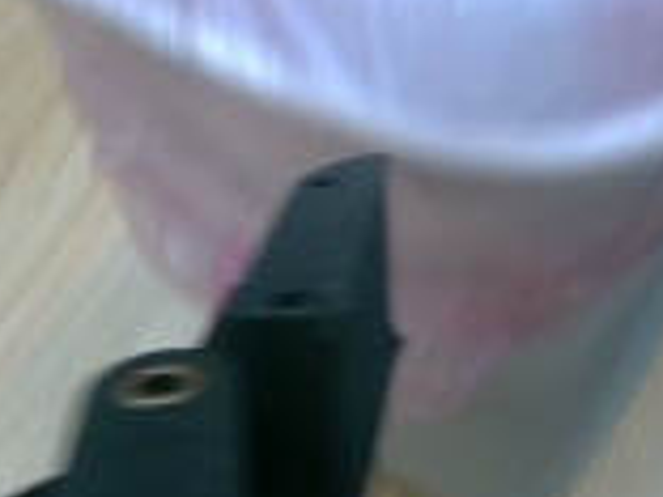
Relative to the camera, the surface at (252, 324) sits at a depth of 8.0 centimeters.
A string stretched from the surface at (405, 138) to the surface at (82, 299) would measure 19.7 centimeters.
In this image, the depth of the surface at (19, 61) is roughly 35.9 centimeters.
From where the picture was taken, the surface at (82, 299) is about 29.2 centimeters away.
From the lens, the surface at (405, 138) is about 11.5 centimeters away.
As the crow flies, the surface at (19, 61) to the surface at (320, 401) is 31.0 centimeters.
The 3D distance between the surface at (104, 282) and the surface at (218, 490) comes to 23.9 centimeters.
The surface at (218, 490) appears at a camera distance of 6.4 centimeters.
